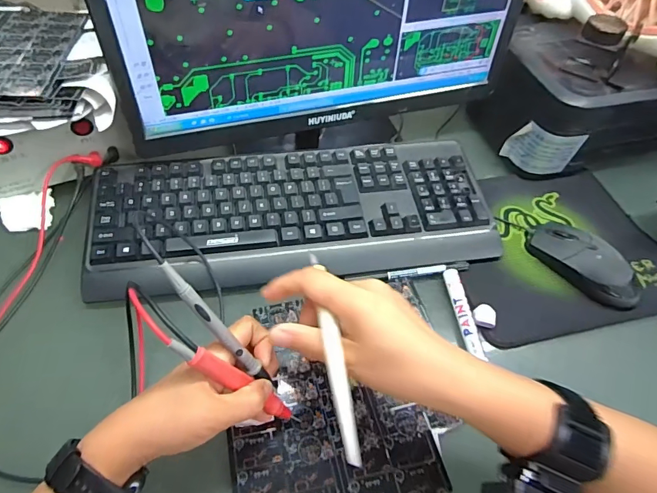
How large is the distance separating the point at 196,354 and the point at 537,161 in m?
0.47

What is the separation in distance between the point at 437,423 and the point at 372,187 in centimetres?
24.8

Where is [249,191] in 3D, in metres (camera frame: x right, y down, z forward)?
(-0.088, -0.061, 0.459)

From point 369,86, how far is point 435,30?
0.294ft

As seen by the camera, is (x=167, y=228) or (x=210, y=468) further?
(x=167, y=228)

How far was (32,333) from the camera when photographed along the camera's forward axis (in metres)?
0.39

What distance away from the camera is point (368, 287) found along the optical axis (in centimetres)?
29.4

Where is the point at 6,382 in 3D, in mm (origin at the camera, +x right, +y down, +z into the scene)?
(-295, 124, 368)

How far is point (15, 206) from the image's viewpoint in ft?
1.49

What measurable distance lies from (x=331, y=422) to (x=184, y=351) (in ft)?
0.50

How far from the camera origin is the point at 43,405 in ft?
1.25

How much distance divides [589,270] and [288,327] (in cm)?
34.1

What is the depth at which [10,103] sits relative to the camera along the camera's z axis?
0.35 metres

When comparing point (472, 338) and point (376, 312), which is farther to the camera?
point (472, 338)

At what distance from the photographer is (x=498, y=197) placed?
0.54 m

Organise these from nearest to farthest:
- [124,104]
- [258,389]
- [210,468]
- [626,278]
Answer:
[258,389] → [210,468] → [124,104] → [626,278]

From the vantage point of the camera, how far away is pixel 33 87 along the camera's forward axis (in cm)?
34.8

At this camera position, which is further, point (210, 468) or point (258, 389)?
point (210, 468)

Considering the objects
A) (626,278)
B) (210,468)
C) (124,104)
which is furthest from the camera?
(626,278)

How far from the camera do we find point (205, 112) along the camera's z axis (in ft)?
1.42

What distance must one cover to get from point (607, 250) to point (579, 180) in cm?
15.0

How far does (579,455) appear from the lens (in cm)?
27.1

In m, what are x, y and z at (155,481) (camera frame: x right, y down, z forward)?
(-0.141, 0.190, 0.340)
